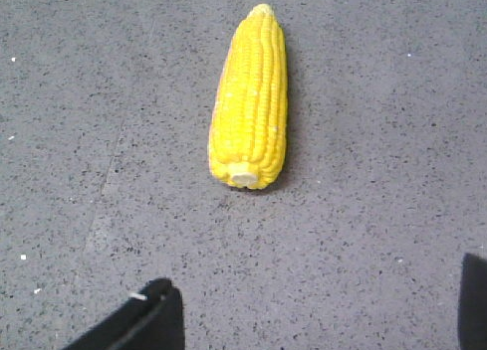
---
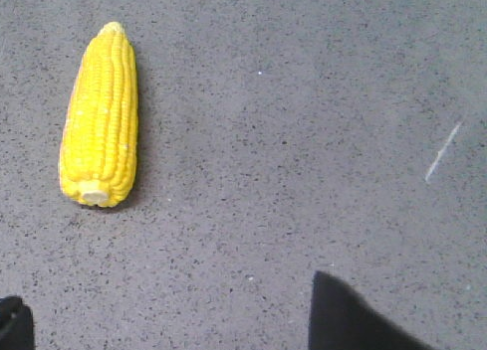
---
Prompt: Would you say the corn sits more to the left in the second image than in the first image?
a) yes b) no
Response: a) yes

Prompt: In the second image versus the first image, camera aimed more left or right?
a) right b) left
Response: a) right

